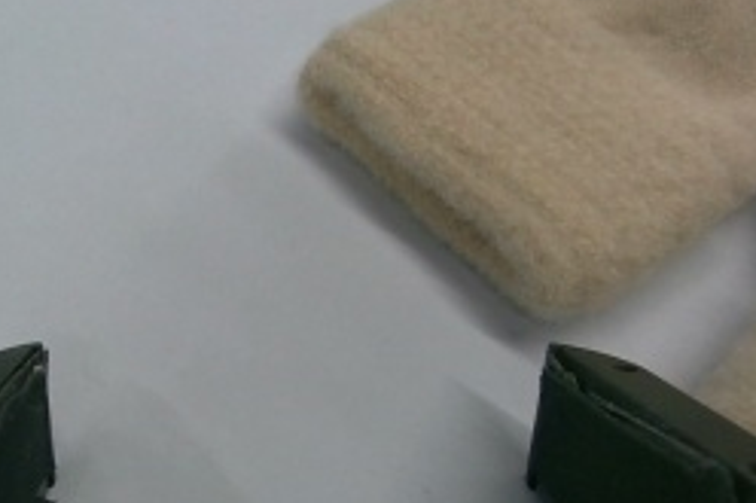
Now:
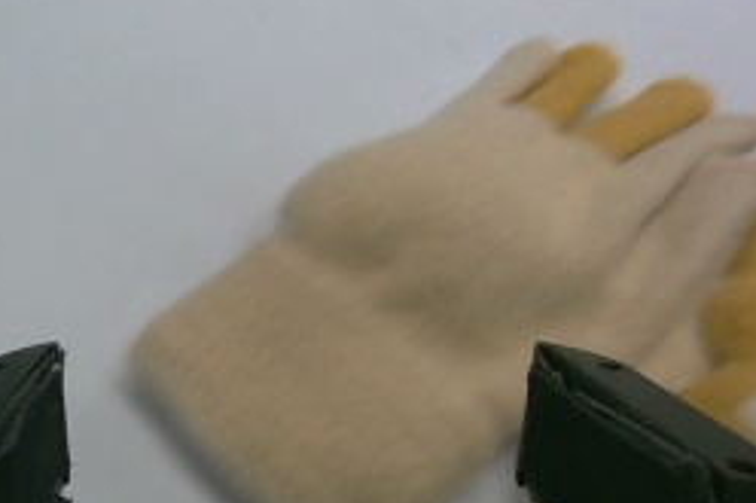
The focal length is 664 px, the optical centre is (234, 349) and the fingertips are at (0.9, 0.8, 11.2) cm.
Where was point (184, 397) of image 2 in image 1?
[383, 101]
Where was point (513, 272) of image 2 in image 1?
out of view
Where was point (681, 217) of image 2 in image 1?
out of view
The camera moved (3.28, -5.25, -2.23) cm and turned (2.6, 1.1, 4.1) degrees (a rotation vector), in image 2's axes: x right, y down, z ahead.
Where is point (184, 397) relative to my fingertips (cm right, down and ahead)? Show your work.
Same point in image 1: (383, 101)
Lens distortion: small
Without the rotation = (383, 101) rotated by (-2.6, -1.1, -4.1) degrees = (351, 126)
Parallax in y = 126 - 397 = -271 px
Pixels from centre = 126 - 349 = -223 px
Depth = (focal length * move down - pixels from centre * move ahead) / parallax = (664 * (-5.25) - (-223) * (-2.23)) / (-271) = (-3486 - 497.29) / (-271) = -3983.29 / (-271) = 14.7 cm
Right of the camera = (x - centre x) * depth / focal length = (184 - 234) * 14.7 / 664 = -1.1 cm
Down from the camera = (y - centre y) * depth / focal length = (397 - 349) * 14.7 / 664 = 1.1 cm
Offset = (right, down, depth) - fingertips = (-1.1, 1.1, 14.7) - (0.9, 0.8, 11.2) = (-2.0, 0.3, 3.5) cm
Between the fingers? no
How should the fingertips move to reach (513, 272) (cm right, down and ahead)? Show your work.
Same point in image 1: out of view, so can't triangulate
Depth by eye ~ 15.4 cm
Right of the camera = (x - centre x) * depth / focal length = (513 - 234) * 15.4 / 664 = 6.5 cm
Down from the camera = (y - centre y) * depth / focal length = (272 - 349) * 15.4 / 664 = -1.8 cm
Offset = (right, down, depth) - fingertips = (6.5, -1.8, 15.4) - (0.9, 0.8, 11.2) = (5.6, -2.6, 4.2) cm
Between the fingers? no
